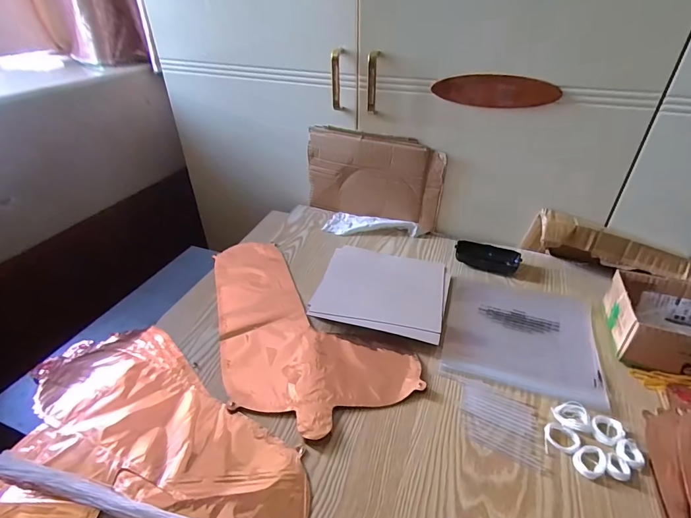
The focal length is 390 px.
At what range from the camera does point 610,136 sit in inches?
24.18

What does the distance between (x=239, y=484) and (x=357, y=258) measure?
1.267 ft

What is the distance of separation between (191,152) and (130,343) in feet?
2.133

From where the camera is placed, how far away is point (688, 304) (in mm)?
565

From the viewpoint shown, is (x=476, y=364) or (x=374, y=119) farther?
(x=374, y=119)

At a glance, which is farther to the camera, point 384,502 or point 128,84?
point 128,84

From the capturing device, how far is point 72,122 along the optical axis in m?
0.879

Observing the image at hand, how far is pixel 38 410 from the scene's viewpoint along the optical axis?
0.481 metres

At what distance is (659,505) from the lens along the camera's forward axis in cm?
38.2

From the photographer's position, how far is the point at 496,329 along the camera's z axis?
0.577 metres

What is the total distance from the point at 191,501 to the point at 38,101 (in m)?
0.867

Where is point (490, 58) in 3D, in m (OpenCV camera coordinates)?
(0.257, -0.357, 0.686)

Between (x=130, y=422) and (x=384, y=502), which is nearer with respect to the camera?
(x=384, y=502)

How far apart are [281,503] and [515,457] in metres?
0.252

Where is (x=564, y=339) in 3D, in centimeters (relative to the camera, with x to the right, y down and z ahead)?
(31.5, 11.6, 55.7)

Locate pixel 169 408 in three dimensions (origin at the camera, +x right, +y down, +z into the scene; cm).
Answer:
(-21.1, 17.9, 46.3)

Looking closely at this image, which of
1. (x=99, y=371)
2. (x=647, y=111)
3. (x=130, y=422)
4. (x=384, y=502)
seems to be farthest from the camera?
(x=647, y=111)

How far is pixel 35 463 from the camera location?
40.3cm

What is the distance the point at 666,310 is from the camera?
0.574 metres

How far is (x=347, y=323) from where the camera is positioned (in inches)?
23.07

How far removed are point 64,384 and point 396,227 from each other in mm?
601

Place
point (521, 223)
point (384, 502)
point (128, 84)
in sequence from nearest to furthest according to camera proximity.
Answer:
point (384, 502), point (521, 223), point (128, 84)

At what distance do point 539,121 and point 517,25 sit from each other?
6.89 inches
